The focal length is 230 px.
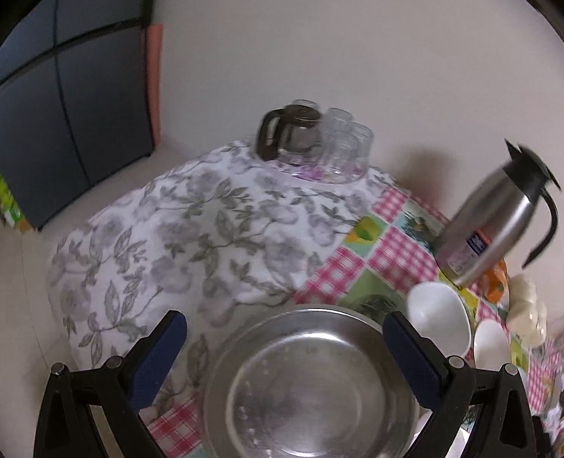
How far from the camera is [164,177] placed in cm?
39.8

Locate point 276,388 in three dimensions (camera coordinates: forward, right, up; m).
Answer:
(0.203, -0.006, -0.168)

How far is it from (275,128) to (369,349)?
409 mm

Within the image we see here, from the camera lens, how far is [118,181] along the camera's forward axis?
1.012 m

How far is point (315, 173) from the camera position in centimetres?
45.7

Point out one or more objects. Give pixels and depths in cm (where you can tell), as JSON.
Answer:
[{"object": "steel thermos jug", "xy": [488, 221]}, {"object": "steel plate", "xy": [306, 398], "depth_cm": 19.8}, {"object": "grey floral cloth", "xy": [170, 244], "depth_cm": 30.4}, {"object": "glass coffee pot", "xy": [288, 136]}]

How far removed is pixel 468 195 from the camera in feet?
1.367

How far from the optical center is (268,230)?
0.345m

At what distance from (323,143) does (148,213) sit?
334 millimetres

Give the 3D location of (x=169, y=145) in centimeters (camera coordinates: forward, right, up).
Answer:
(121.4, -67.2, 51.4)

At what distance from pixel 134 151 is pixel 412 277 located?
4.452 ft

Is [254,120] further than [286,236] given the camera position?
Yes

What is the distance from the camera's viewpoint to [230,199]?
0.380 m

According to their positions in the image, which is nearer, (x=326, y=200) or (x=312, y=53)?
(x=326, y=200)

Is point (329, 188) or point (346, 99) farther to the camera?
point (346, 99)

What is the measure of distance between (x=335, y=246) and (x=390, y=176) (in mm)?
299

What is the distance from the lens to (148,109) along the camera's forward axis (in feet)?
3.362

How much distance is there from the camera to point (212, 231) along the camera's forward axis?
33.0cm
